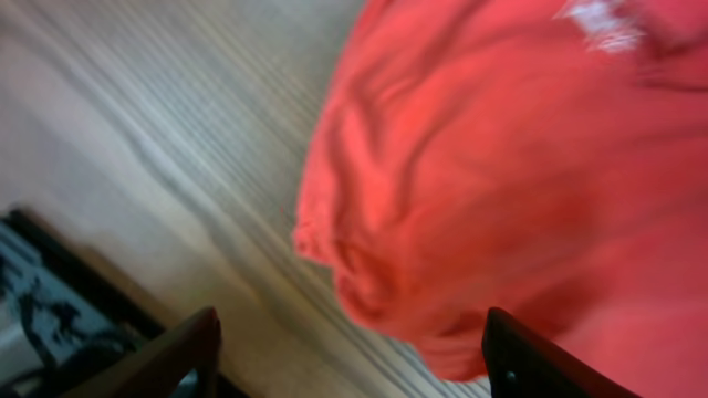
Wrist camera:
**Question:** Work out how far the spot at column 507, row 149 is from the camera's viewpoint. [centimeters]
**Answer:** Looks like 20.8 centimeters.

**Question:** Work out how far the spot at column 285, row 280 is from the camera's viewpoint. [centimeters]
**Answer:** Looks like 26.5 centimeters.

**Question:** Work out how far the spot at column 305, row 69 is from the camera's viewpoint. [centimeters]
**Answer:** Looks like 21.6 centimeters.

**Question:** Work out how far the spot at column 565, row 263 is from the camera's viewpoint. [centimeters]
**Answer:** Looks like 22.5 centimeters.

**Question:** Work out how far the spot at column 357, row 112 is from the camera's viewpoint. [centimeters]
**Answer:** Looks like 20.5 centimeters.

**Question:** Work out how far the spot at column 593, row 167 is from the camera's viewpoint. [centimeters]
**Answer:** Looks like 20.5 centimeters.

